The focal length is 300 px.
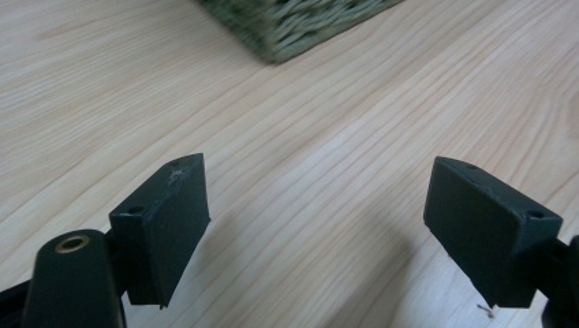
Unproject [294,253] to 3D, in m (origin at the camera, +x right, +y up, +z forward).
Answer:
(0.002, -0.032, 0.106)

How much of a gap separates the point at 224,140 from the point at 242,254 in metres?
0.051

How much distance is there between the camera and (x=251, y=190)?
0.118 m

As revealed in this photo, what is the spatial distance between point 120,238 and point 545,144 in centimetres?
16.8

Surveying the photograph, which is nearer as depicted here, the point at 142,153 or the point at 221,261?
the point at 221,261

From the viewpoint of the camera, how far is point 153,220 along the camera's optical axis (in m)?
0.061

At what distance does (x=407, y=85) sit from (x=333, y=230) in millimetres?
87

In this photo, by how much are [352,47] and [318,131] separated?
0.063 metres

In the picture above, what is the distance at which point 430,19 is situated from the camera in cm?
17.9

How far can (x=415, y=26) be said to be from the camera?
175 millimetres

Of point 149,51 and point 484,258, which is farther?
point 149,51

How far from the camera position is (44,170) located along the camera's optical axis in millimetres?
121

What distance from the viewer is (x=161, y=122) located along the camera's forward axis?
13.4 cm

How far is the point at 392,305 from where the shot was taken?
98 mm

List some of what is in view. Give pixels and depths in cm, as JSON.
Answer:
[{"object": "green basket", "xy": [294, 23], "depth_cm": 14.2}]

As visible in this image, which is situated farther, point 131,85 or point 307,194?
point 131,85

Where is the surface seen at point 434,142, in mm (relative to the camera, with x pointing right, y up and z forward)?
(65, 10, 132)

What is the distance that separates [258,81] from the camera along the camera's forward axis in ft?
0.488
